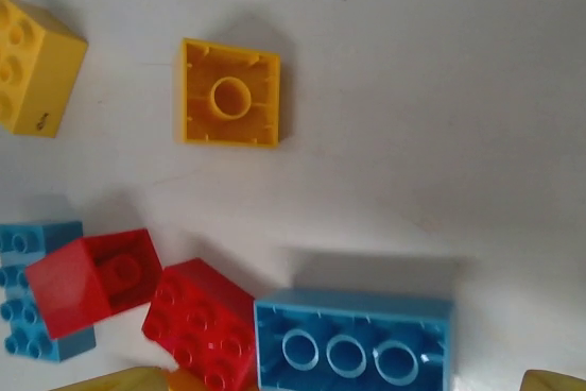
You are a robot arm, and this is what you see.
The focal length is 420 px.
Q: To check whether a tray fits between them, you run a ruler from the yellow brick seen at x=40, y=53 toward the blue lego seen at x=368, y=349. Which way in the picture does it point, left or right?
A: right
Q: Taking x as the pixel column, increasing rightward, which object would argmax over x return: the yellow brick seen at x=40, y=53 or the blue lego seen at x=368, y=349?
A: the blue lego
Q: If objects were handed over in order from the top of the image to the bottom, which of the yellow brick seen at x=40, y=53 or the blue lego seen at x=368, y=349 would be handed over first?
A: the yellow brick
